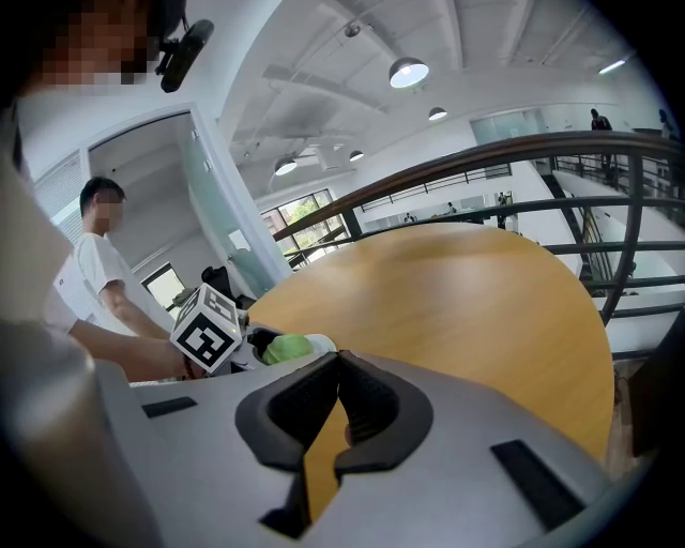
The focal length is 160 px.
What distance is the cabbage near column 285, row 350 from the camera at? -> roughly 0.23 m
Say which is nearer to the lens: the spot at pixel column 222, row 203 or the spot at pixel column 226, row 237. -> the spot at pixel column 222, row 203
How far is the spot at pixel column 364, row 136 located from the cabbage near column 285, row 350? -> roughly 7.62 m
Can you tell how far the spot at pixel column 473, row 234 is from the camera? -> roughly 0.37 m
